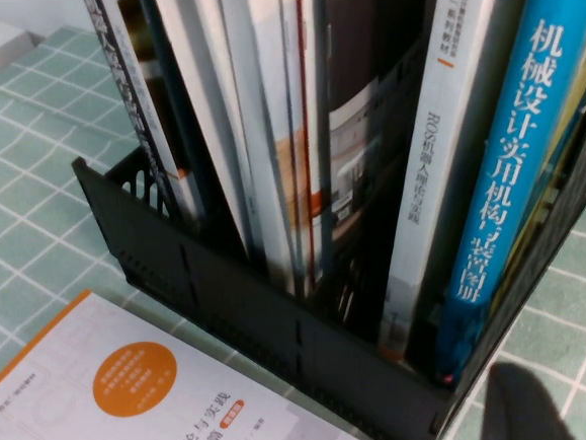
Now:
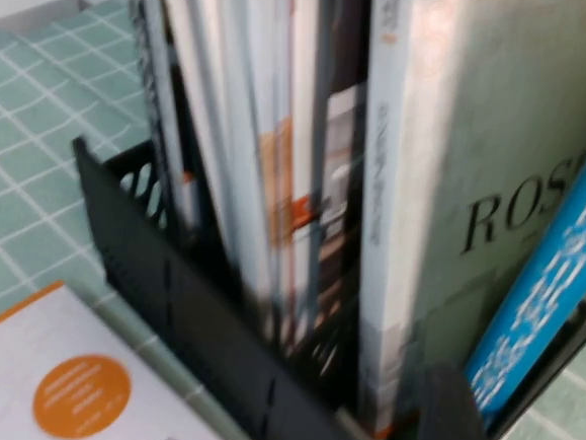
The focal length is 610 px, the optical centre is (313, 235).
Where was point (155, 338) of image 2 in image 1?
[185, 319]
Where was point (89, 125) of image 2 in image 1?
[72, 149]
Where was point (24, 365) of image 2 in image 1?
[76, 367]
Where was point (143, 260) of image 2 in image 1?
[160, 248]
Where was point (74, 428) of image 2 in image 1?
[134, 406]
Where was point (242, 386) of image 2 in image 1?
[272, 335]
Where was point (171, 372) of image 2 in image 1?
[206, 345]
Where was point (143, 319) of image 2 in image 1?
[169, 306]
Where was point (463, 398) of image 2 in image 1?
on the gripper
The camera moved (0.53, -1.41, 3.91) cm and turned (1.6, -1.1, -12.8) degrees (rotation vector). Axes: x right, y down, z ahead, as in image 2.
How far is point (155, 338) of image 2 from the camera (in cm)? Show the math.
Match in image 1: (185, 319)
Lens distortion: small
Corrected for the turn = (185, 319) rotated by (-1.6, 1.1, 12.8) degrees = (179, 307)
Disparity in y = 307 - 338 = -31 px
Pixels from centre = 307 - 235 = 72 px
Depth = (focal length * move down - pixels from centre * move ahead) / disparity = (610 * (-1.41) - 72 * 3.91) / (-31) = (-860.1 - 281.52) / (-31) = -1141.62 / (-31) = 36.8 cm
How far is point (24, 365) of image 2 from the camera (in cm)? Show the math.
Match in image 1: (76, 367)
Lens distortion: small
Corrected for the turn = (76, 367) rotated by (-1.6, 1.1, 12.8) degrees = (63, 329)
Disparity in x = 63 - 24 = 39 px
Pixels from centre = 63 - 313 = -250 px
Depth = (focal length * move right - pixels from centre * move ahead) / disparity = (610 * 0.53 - (-250) * 3.91) / 39 = (323.3 - (-977.5)) / 39 = 1300.8 / 39 = 33.4 cm
